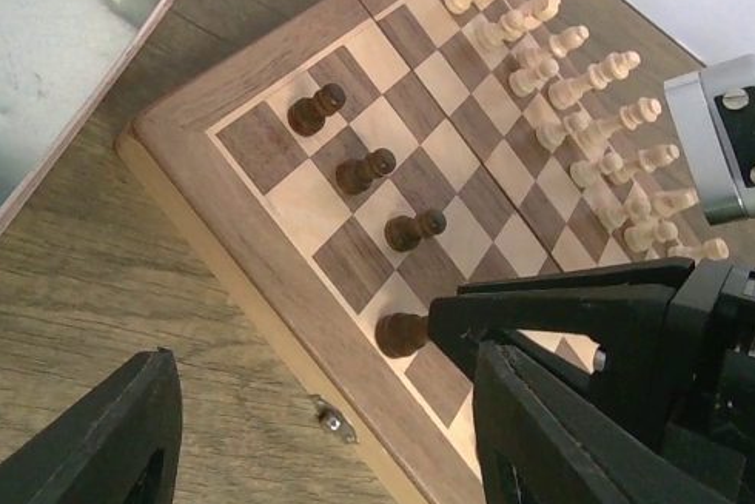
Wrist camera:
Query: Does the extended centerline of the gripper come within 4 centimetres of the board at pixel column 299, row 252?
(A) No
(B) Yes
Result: (A) No
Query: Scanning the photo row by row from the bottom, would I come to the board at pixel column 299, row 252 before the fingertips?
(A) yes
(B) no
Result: (B) no
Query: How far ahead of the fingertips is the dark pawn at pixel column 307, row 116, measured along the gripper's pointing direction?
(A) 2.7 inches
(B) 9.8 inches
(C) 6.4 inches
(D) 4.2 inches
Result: (C) 6.4 inches
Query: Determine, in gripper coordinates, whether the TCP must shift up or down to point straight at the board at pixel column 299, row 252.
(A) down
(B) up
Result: (A) down
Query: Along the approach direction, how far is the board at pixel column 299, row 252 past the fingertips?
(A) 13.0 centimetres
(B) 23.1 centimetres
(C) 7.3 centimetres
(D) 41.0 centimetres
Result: (A) 13.0 centimetres
